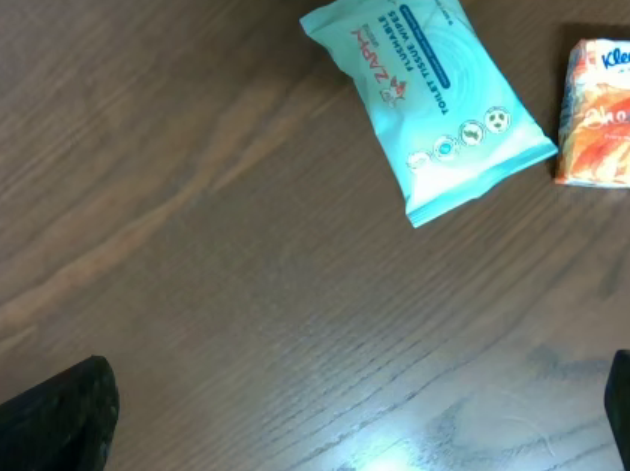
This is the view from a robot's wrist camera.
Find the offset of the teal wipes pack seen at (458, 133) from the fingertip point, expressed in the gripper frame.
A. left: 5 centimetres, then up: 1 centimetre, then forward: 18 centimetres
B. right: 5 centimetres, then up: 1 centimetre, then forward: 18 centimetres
B
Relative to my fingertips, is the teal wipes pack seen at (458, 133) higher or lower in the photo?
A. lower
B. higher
B
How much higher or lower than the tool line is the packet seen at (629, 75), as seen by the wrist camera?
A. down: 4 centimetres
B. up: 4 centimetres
B
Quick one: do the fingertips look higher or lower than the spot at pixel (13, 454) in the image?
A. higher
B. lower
A
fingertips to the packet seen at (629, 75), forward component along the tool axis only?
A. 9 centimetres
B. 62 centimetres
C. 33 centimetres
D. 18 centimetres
D
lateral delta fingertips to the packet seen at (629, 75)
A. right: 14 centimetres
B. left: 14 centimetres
A
